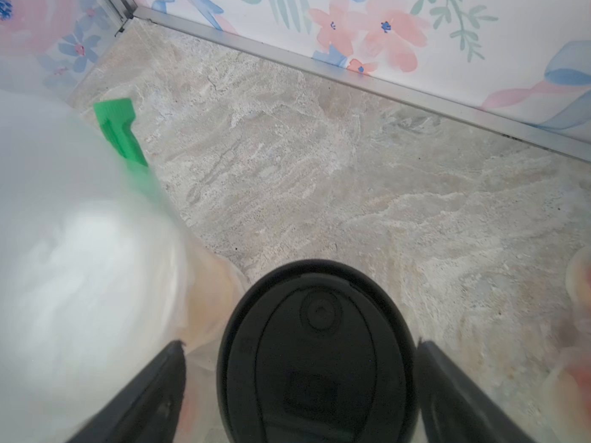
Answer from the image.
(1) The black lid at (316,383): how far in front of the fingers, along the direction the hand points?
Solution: 0.8 cm
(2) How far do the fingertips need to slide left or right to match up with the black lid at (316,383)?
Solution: 0.4 cm right
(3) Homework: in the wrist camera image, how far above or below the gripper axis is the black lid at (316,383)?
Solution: 2.6 cm down
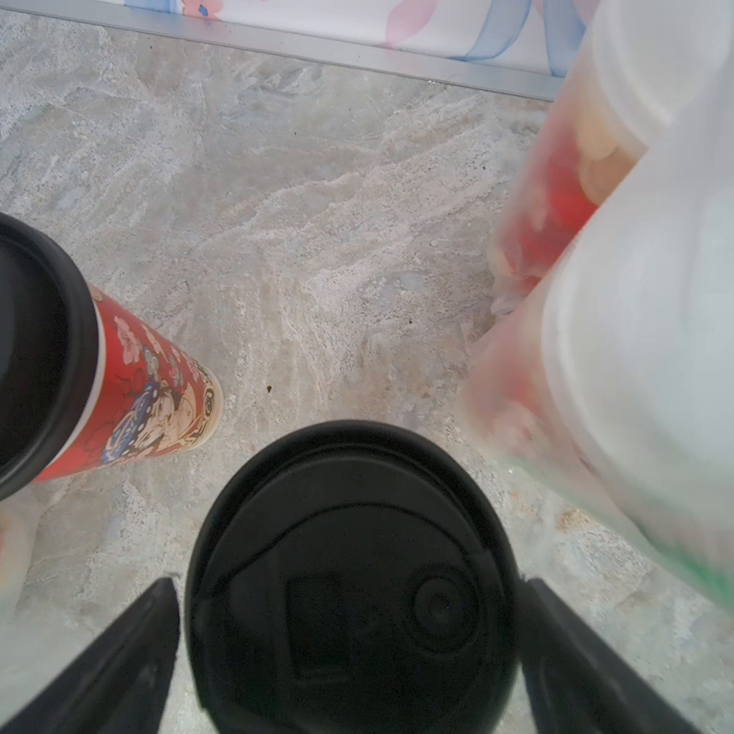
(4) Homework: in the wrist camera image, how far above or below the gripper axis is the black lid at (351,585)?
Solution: 0.1 cm up
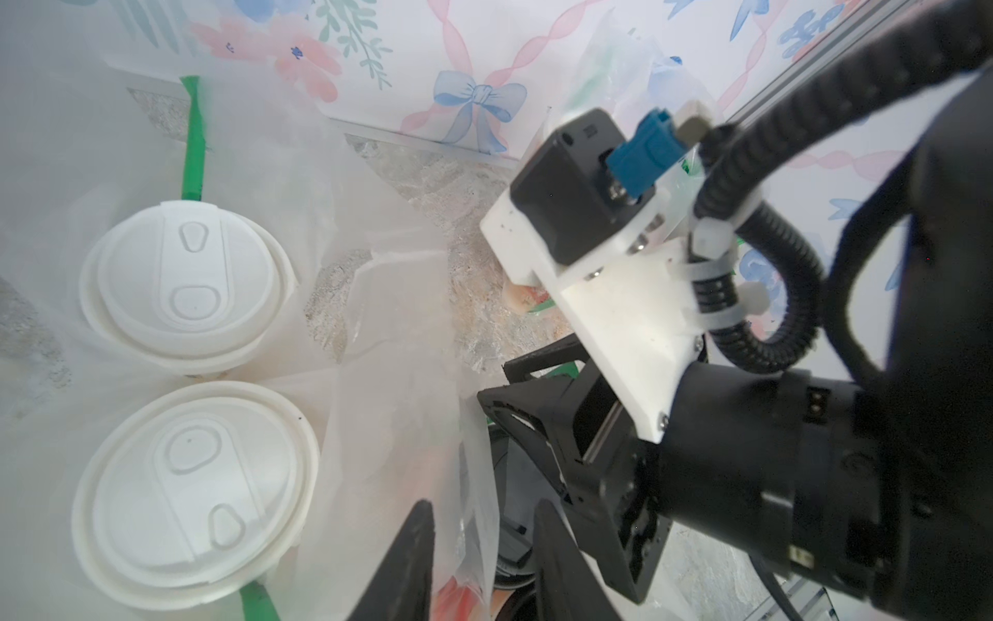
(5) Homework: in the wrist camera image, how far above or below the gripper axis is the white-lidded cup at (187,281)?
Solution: 2.5 cm up
